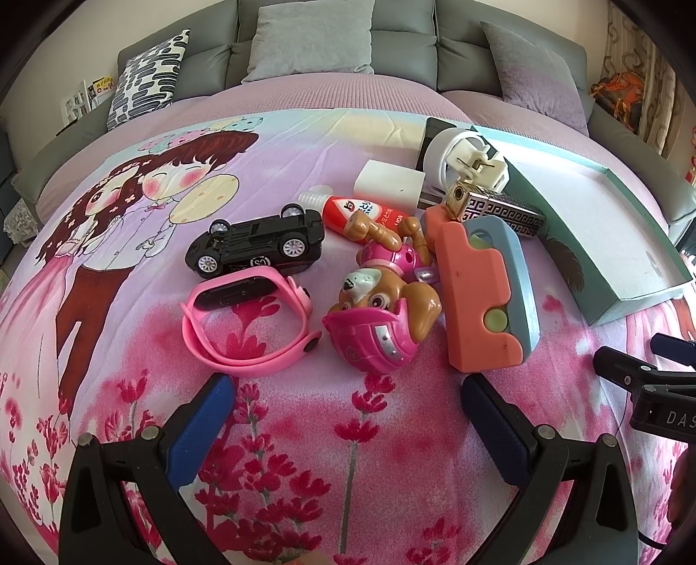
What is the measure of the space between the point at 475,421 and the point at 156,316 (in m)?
0.165

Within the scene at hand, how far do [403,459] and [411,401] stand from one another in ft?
0.079

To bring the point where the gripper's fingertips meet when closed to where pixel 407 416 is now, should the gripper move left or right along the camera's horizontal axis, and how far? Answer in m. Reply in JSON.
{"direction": "right", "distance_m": 0.024}

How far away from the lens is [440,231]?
0.119 m

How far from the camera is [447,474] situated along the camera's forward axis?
0.081 m

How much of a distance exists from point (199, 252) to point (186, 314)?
3.4 cm

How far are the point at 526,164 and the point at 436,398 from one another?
0.298 meters

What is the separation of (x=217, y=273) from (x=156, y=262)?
0.071 meters

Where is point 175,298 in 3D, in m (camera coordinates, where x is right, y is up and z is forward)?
(-0.097, 0.000, 0.129)

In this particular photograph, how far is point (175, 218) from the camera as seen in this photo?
17.5 cm

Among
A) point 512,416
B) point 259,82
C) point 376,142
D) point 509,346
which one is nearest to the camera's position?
point 512,416

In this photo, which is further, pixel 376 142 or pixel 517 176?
pixel 376 142

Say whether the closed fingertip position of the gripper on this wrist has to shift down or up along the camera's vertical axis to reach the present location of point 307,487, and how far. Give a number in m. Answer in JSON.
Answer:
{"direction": "down", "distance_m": 0.034}

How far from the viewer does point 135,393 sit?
0.313 feet

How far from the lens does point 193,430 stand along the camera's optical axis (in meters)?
0.068

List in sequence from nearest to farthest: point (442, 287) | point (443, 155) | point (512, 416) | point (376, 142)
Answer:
point (512, 416)
point (442, 287)
point (443, 155)
point (376, 142)

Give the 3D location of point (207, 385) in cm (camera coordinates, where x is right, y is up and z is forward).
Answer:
(-5.4, -3.3, 8.9)

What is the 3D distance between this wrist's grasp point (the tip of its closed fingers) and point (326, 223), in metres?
0.087

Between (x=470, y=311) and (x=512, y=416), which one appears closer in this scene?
(x=512, y=416)

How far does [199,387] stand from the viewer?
0.102 m

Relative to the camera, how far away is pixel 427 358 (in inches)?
4.41

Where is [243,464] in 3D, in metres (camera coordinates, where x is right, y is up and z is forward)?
(-0.040, -0.064, 0.083)

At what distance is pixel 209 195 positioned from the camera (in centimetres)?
19.0

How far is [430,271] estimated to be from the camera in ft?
0.377

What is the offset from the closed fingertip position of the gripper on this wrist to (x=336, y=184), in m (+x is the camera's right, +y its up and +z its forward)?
(-0.007, 0.123, 0.061)

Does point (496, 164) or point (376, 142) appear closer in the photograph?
point (496, 164)
